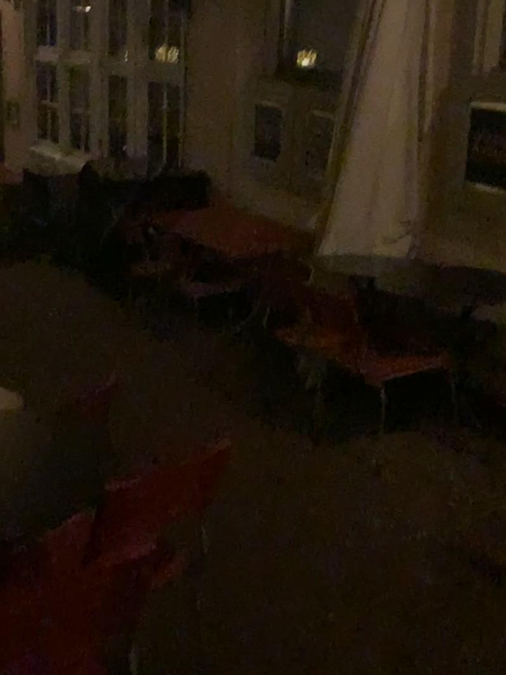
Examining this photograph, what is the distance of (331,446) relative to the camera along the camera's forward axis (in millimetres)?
4540

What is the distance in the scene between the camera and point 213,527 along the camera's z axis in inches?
150

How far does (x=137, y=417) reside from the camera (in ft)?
15.7

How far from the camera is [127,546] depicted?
6.52ft

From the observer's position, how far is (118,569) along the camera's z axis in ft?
6.42

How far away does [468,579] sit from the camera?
11.2 ft

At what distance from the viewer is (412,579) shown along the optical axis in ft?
11.2

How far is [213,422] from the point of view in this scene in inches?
187

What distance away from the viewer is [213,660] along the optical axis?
3.00 meters
